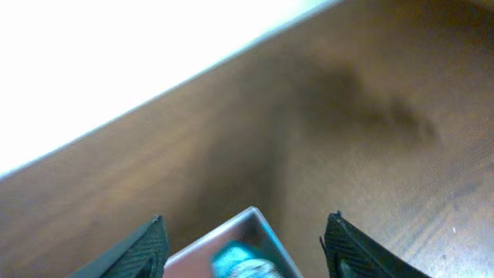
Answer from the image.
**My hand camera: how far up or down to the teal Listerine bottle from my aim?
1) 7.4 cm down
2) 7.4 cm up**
1

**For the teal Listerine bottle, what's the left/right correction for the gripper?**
0.4 cm left

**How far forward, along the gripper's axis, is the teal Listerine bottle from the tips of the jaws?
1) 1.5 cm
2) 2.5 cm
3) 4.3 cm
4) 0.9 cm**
3

